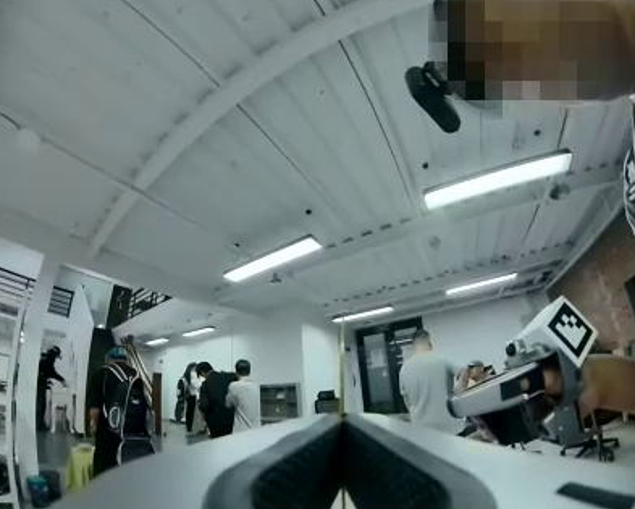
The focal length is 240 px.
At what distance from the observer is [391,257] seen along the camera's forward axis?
10.552 ft

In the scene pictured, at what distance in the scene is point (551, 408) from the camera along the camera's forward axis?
0.153 meters

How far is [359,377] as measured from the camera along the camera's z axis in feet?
15.834

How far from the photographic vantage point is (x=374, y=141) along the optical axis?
1.700 m

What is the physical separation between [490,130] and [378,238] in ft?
4.887

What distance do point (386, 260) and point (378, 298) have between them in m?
1.177

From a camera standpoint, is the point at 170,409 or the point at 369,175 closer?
the point at 369,175

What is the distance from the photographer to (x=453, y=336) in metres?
4.246

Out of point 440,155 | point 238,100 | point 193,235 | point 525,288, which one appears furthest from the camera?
point 525,288

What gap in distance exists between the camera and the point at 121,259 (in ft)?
8.692

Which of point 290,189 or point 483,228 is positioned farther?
point 483,228

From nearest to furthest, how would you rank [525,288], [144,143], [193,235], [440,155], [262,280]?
1. [144,143]
2. [440,155]
3. [193,235]
4. [262,280]
5. [525,288]

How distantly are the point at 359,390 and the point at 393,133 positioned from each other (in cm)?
491.2

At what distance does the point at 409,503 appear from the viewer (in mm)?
50

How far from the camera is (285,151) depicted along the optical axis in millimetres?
1754

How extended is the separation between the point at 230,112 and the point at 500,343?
544.0 cm

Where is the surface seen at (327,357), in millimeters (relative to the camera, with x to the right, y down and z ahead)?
(166, 1947, 4276)

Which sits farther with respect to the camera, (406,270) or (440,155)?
(406,270)

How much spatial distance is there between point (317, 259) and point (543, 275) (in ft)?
15.018

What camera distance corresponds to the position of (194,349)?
4.640m

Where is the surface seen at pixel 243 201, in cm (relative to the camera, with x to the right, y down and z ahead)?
(-66.6, -48.7, 216.0)

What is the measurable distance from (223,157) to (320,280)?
238.8cm

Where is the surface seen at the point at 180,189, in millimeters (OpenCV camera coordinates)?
(-1172, -577, 1957)
